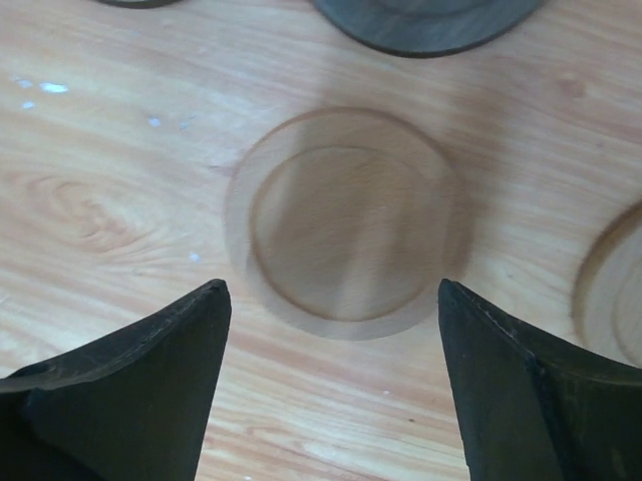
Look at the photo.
measured depth of the point at <544, 216>: 5.9 inches
depth to the point at <618, 126>: 5.3 inches
camera-to-point at <582, 294> distance: 6.2 inches
estimated depth of the point at <524, 314>: 6.5 inches
camera-to-point at <414, 184> distance: 5.9 inches
farther one between the point at <468, 393> and the point at <236, 122>: the point at <236, 122>
3D distance between the point at <618, 126> and the point at <468, 393>: 3.9 inches
